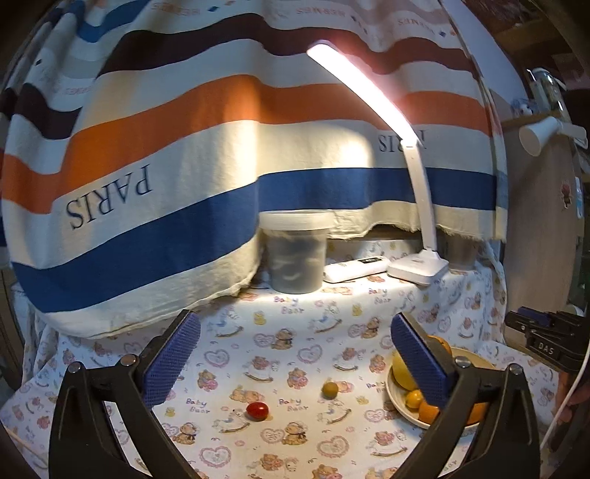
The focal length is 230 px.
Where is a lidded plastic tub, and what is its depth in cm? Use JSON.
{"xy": [297, 254], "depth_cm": 29.2}
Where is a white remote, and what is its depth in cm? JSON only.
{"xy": [356, 268], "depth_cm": 35.4}
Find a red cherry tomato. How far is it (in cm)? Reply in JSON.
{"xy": [256, 409], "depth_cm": 22.7}
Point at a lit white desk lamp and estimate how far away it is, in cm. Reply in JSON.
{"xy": [418, 267], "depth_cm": 32.9}
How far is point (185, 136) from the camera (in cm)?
20.8
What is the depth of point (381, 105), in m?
0.221
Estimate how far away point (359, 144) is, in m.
0.317
